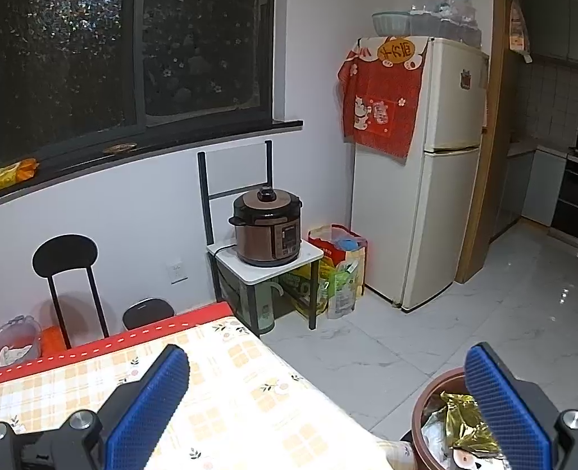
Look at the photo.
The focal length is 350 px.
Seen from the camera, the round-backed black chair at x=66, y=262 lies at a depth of 3.1 feet.
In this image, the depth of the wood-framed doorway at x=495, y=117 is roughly 4.9 feet.
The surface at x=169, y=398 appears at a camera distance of 0.3 feet.
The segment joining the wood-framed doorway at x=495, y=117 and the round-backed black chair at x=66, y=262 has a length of 6.5 feet.
